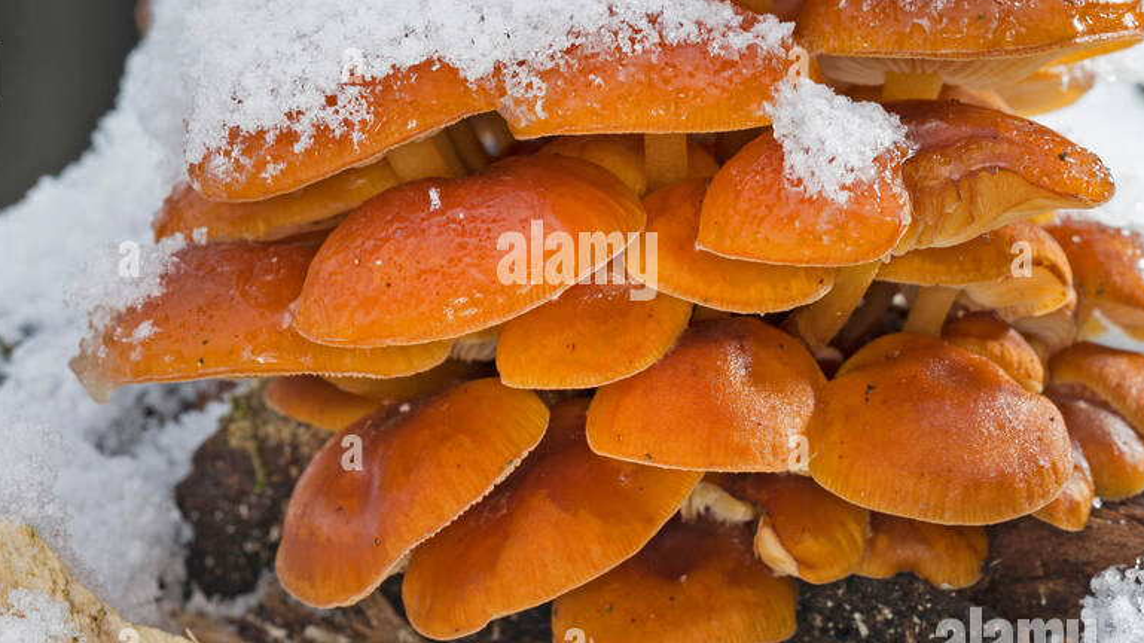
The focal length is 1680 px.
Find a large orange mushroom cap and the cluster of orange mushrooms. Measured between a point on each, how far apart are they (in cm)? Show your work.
Large orange mushroom cap: at (226, 325), depth: about 20.0 cm
Cluster of orange mushrooms: at (688, 299), depth: about 19.5 cm
Difference in the image plane: about 5.5 cm
Depth difference = 20.0 - 19.5 = 0.5 cm
Straight-line distance = sqrt(difference in the image plane^2 + depth difference^2) = sqrt(5.5^2 + 0.5^2) = 5.5 cm
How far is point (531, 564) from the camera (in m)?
0.199
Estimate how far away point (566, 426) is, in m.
0.215
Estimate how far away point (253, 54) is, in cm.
19.4
